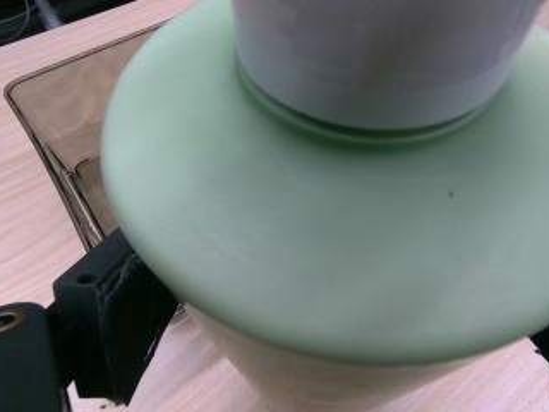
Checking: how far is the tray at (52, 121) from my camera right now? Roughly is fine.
approx. 258mm
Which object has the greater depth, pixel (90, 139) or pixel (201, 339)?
pixel (90, 139)
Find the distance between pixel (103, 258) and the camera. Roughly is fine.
approx. 73mm
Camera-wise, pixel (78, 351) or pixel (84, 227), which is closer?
pixel (78, 351)
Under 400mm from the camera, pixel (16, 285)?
yes
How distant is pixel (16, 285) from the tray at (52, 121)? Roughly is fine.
approx. 108mm
